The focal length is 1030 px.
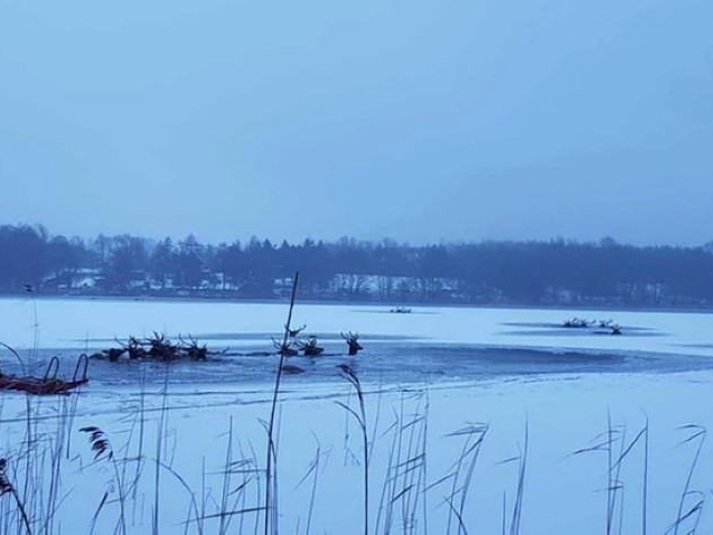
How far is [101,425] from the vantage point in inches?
344

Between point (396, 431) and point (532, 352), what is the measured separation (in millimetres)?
16032

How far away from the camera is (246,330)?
30.3 meters

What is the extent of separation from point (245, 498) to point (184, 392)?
7184mm

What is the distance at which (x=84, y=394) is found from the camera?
12.0 m

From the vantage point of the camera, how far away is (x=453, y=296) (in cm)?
7874

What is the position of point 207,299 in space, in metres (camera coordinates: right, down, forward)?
(-9.93, 2.13, 68.18)

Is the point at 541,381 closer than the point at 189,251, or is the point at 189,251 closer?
the point at 541,381

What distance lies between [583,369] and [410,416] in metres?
9.06

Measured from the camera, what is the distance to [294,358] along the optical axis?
20.0 metres

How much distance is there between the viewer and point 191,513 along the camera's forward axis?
5376 mm

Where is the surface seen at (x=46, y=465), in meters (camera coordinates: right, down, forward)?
(-2.02, 1.29, 6.61)

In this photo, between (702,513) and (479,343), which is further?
(479,343)

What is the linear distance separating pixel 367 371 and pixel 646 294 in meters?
67.4

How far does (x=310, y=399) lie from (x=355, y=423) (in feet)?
8.28

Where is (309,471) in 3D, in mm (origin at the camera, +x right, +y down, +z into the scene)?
(-303, 1315, 6606)

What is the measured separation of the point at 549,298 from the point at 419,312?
27.7m

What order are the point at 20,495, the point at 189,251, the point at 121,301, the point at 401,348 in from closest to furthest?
1. the point at 20,495
2. the point at 401,348
3. the point at 121,301
4. the point at 189,251

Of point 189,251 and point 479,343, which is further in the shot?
point 189,251

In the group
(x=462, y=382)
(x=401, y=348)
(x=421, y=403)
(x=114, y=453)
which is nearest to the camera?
(x=114, y=453)

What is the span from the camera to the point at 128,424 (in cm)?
868

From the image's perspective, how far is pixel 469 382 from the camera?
1457cm

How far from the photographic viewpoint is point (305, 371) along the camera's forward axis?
16698 mm
